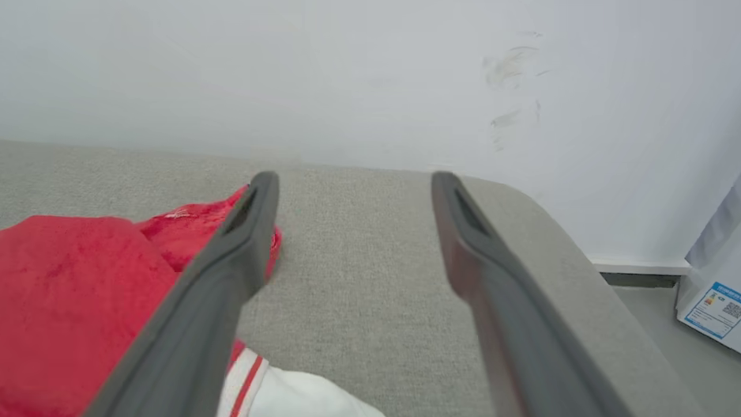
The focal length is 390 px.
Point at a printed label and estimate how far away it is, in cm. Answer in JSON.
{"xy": [725, 305], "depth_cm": 68.1}
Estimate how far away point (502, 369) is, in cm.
6.4
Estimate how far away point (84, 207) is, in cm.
34.9
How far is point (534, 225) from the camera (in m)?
0.440
